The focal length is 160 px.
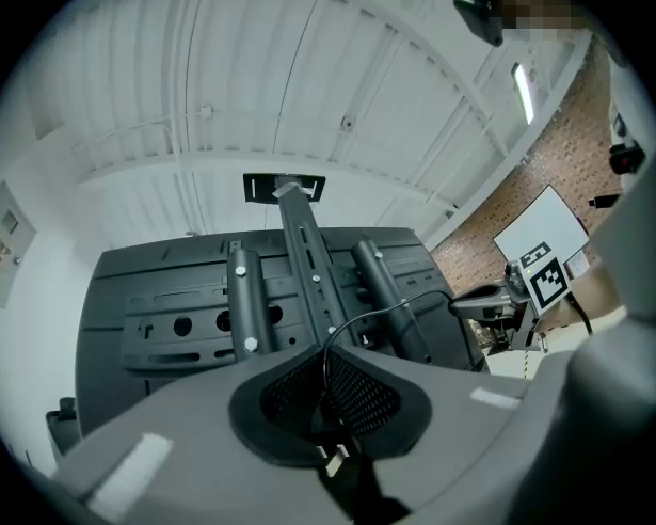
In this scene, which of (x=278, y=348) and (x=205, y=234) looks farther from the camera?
(x=205, y=234)

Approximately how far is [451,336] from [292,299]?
1.535 ft

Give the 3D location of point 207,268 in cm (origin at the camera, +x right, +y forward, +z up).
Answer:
(-27.0, 30.7, -1.2)

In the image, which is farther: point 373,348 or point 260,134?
point 260,134

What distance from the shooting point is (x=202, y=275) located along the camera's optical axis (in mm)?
292

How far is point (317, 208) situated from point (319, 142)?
0.819m

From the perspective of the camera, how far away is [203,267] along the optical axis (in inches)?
12.03

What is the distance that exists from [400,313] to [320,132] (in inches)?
63.05

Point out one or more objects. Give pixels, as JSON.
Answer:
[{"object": "thin black cable", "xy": [377, 313]}]

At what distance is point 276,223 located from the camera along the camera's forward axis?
197.3 cm

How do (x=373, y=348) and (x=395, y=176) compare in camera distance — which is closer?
(x=373, y=348)

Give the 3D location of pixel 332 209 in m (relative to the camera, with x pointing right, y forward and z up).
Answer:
(0.059, 2.088, 0.707)

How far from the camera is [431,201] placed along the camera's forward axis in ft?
7.362

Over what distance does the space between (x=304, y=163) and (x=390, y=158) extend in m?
1.047

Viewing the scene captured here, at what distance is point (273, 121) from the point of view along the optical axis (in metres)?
1.013

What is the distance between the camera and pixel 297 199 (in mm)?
377

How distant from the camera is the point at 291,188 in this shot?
393 millimetres

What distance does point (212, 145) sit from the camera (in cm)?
97.5
